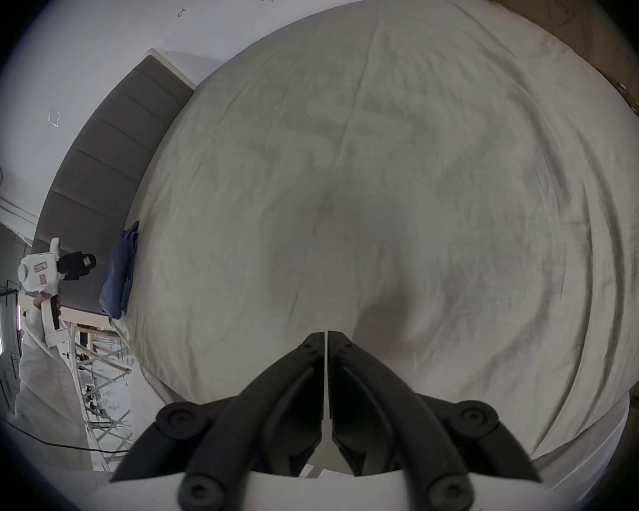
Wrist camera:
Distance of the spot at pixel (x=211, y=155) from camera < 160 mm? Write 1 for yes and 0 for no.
0
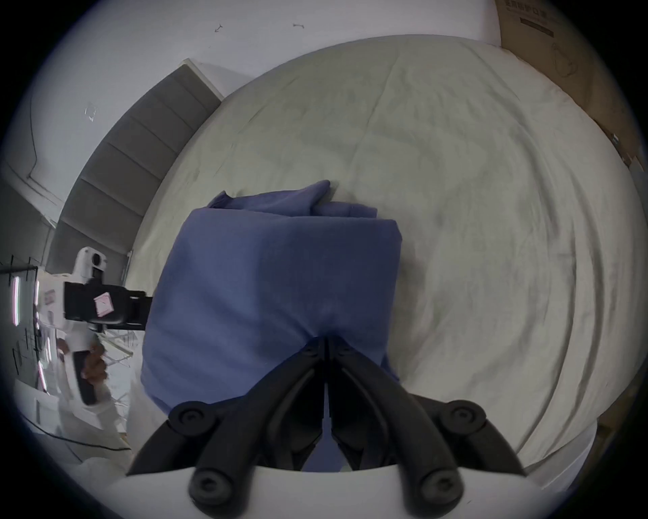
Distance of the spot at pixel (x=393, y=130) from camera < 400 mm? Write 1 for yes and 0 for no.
1
